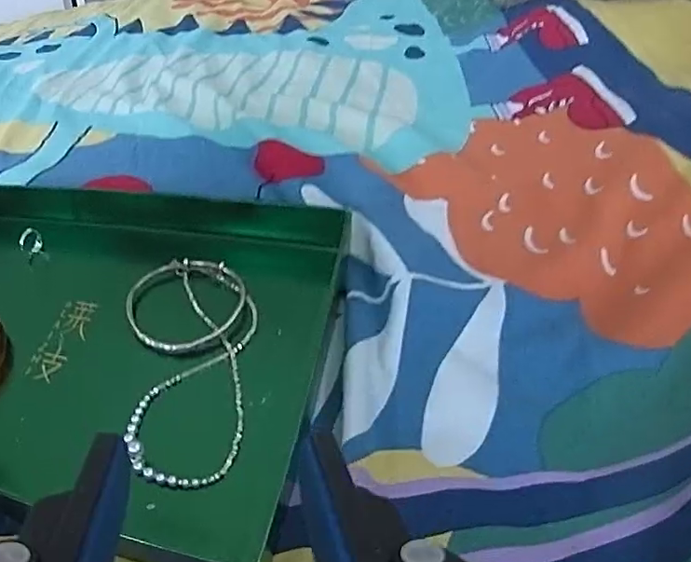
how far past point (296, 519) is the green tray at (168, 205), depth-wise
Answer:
12.9 centimetres
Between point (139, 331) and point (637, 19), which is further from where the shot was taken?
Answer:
point (637, 19)
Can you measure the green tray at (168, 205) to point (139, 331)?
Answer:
9.9 centimetres
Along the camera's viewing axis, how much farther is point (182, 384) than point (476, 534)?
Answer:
6.8 centimetres
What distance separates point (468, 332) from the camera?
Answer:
29.2 centimetres
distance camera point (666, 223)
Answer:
30.7 centimetres
